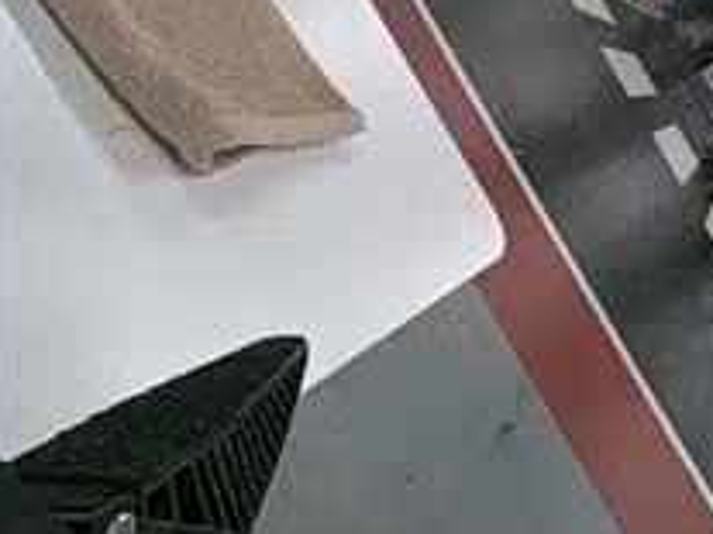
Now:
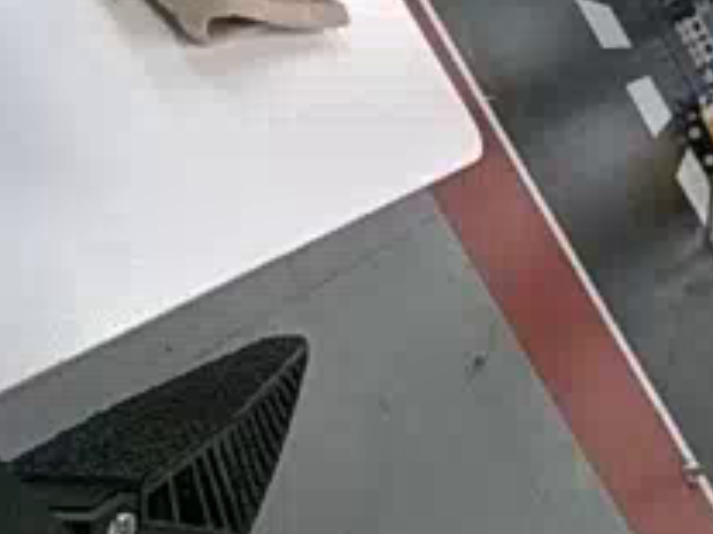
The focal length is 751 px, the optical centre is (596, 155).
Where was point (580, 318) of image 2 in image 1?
[609, 377]
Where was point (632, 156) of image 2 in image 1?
[659, 206]
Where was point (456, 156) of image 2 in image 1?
[478, 257]
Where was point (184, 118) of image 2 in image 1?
[182, 261]
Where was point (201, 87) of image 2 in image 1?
[203, 221]
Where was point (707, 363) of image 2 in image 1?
out of view
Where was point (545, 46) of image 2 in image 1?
[572, 98]
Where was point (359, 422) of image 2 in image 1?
[383, 497]
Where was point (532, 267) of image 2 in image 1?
[559, 325]
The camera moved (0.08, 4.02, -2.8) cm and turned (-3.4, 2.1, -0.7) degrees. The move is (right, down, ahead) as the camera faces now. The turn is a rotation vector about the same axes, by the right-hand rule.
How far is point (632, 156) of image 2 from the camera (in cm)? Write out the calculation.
In image 1: (659, 206)
Lens distortion: small
Corrected for the turn = (659, 206) rotated by (3.4, -2.1, 0.7) degrees = (631, 162)
Parallax in y = 162 − 156 = 6 px, too small to triangulate
Depth ≈ 564.5 cm
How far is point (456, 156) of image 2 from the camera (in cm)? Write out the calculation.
In image 1: (478, 257)
Lens distortion: small
Corrected for the turn = (478, 257) rotated by (3.4, -2.1, 0.7) degrees = (449, 211)
Parallax in y = 211 − 156 = 55 px
Pixels from centre = 211 − 155 = 56 px
Depth = (focal length × move down − pixels from centre × move ahead) / parallax = (751 × 4.02 − 56 × (-2.8)) / 55 = (3019.02 − (-156.8)) / 55 = 3175.82 / 55 = 57.7 cm
